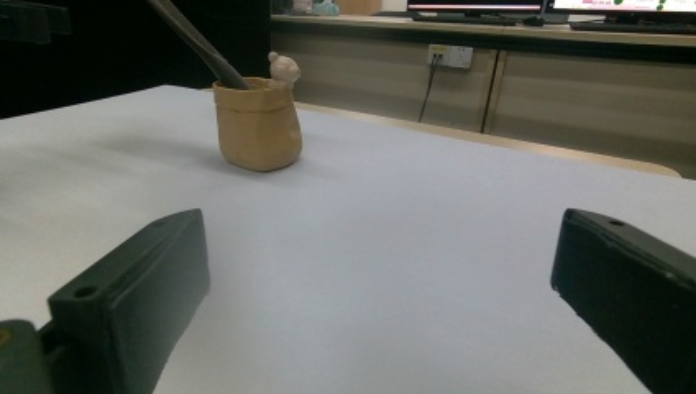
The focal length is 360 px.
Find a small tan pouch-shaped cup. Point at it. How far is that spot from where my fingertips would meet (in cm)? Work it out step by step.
Where the fingertips would meet: at (375, 217), depth ≈ 11.2 cm
Small tan pouch-shaped cup: at (260, 135), depth ≈ 33.0 cm
Forward = object depth - fingertip depth = 33.0 - 11.2 = 21.8 cm
Right of the fingertips ≈ -8.9 cm
Down from the fingertips ≈ -6.3 cm
Straight-line distance = √(forward² + right² + down²) = √(21.8² + (-8.9)² + (-6.3)²) = 24.4 cm
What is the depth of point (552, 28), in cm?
128.9
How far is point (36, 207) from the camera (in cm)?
28.6
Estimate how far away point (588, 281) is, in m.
0.08
